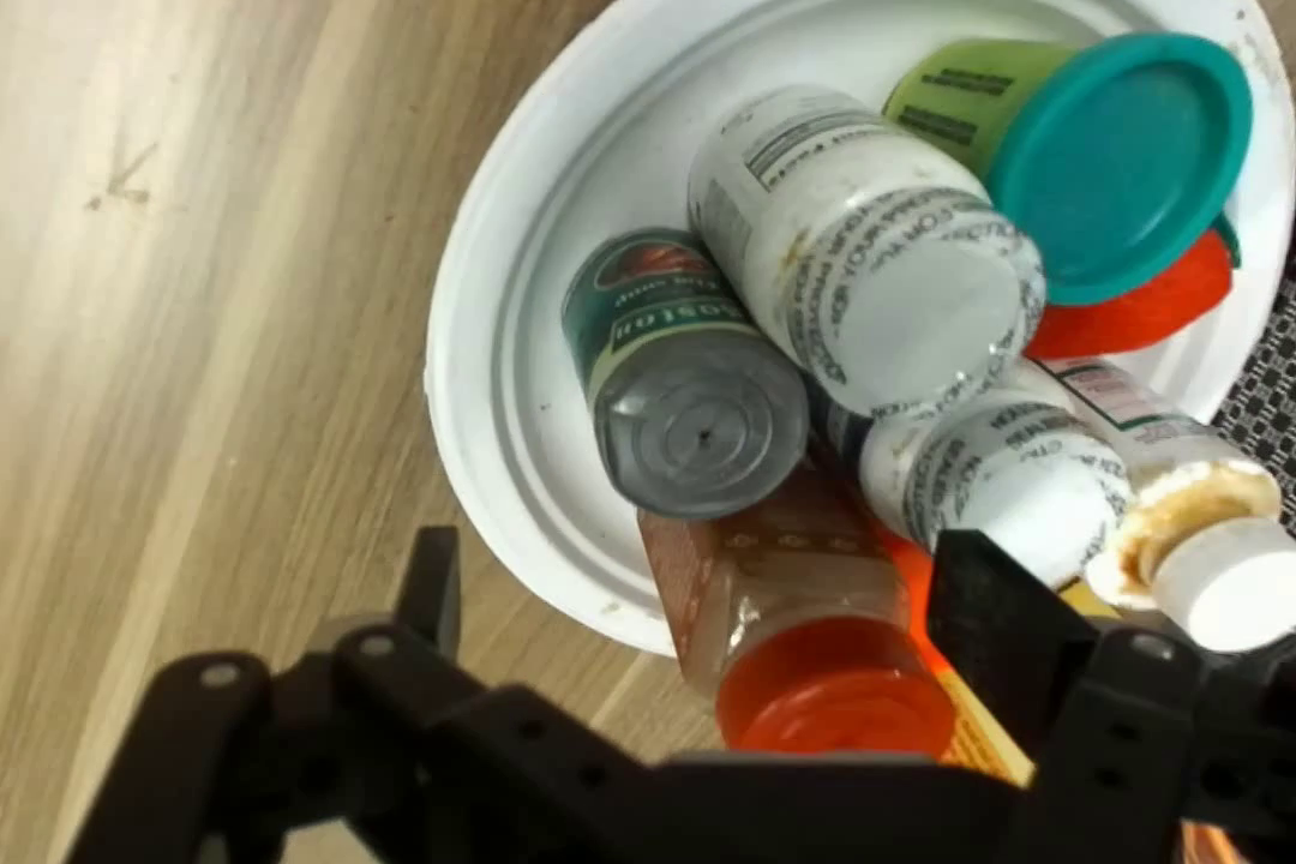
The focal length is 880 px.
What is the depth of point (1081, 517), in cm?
17.1
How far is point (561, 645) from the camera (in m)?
0.300
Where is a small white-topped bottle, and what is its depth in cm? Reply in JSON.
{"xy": [1020, 480], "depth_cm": 16.7}
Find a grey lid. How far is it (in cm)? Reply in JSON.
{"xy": [702, 421], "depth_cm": 17.3}
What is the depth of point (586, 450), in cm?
25.5
